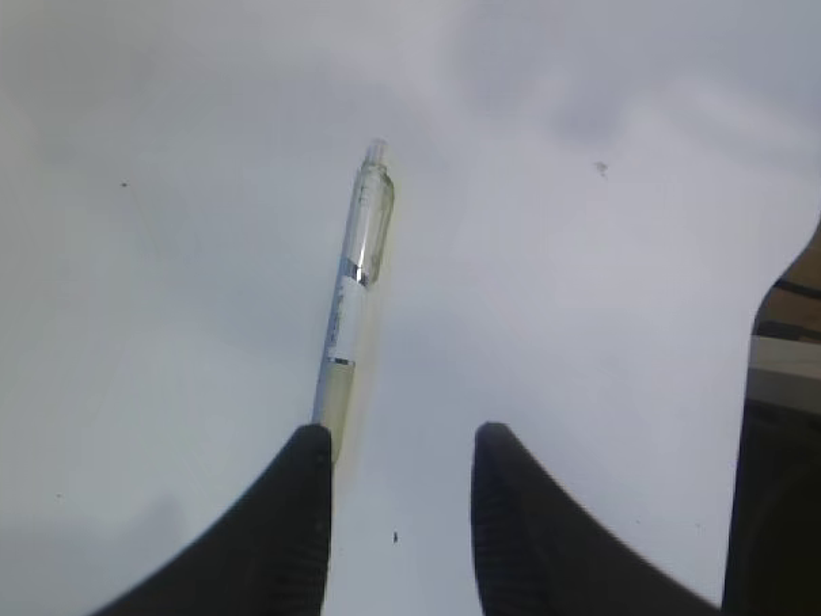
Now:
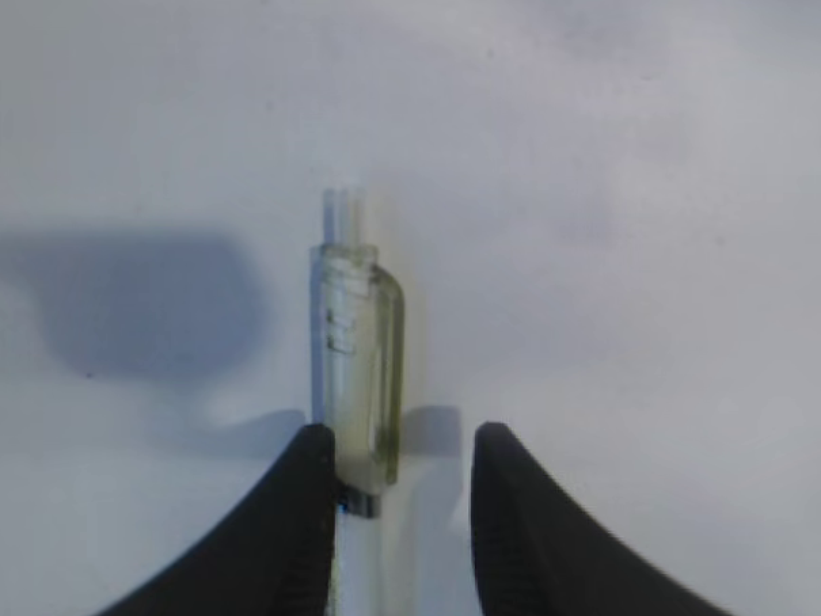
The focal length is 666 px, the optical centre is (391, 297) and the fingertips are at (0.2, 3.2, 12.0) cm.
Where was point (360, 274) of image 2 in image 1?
[378, 174]
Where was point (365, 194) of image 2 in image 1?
[386, 145]
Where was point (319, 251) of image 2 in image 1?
[362, 166]
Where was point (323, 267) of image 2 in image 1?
[364, 169]
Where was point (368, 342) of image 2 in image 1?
[376, 204]
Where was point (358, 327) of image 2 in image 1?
[373, 195]
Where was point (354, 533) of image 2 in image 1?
[354, 288]
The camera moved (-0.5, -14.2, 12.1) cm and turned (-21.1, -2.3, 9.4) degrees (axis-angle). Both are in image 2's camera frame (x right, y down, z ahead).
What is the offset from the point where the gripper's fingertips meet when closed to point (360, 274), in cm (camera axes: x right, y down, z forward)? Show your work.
In image 1: (378, 174)
Lens distortion: small
Without the rotation = (378, 174) rotated by (21.1, 2.3, -9.4) degrees = (360, -108)
Parallax in y = -108 - 274 = -382 px
Pixels from centre = -108 - 297 = -405 px
Depth = (focal length * move down - pixels from centre * move ahead) / parallax = (666 * (-14.2) - (-405) * 12.1) / (-382) = (-9457.2 - (-4900.5)) / (-382) = -4556.7 / (-382) = 11.9 cm
Right of the camera = (x - centre x) * depth / focal length = (360 - 391) * 11.9 / 666 = -0.6 cm
Down from the camera = (y - centre y) * depth / focal length = (274 - 297) * 11.9 / 666 = -0.4 cm
Offset = (right, down, depth) - fingertips = (-0.6, -0.4, 11.9) - (0.2, 3.2, 12.0) = (-0.8, -3.6, -0.1) cm
Between the fingers? no
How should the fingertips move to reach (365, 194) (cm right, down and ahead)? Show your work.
In image 1: (386, 145)
Lens distortion: small
Without the rotation = (386, 145) rotated by (21.1, 2.3, -9.4) degrees = (363, -149)
Parallax in y = -149 - 194 = -343 px
Pixels from centre = -149 - 297 = -446 px
Depth = (focal length * move down - pixels from centre * move ahead) / parallax = (666 * (-14.2) - (-446) * 12.1) / (-343) = (-9457.2 - (-5396.6)) / (-343) = -4060.6 / (-343) = 11.8 cm
Right of the camera = (x - centre x) * depth / focal length = (365 - 391) * 11.8 / 666 = -0.5 cm
Down from the camera = (y - centre y) * depth / focal length = (194 - 297) * 11.8 / 666 = -1.8 cm
Offset = (right, down, depth) - fingertips = (-0.5, -1.8, 11.8) - (0.2, 3.2, 12.0) = (-0.7, -5.0, -0.2) cm
Between the fingers? no
